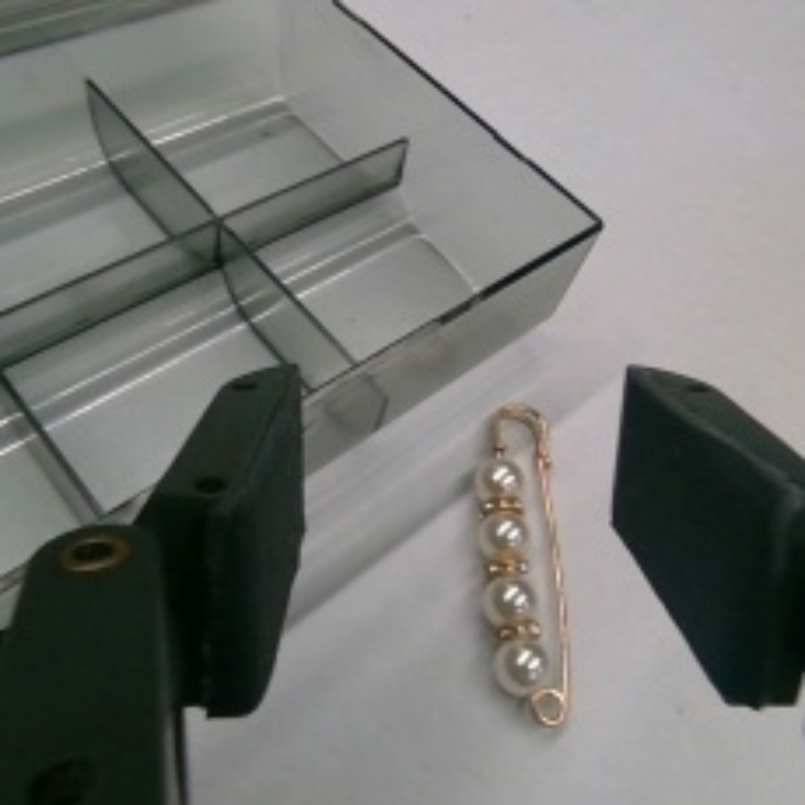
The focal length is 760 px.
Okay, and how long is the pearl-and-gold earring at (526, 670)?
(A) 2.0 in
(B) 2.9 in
(B)
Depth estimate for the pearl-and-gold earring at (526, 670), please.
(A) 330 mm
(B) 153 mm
(B)
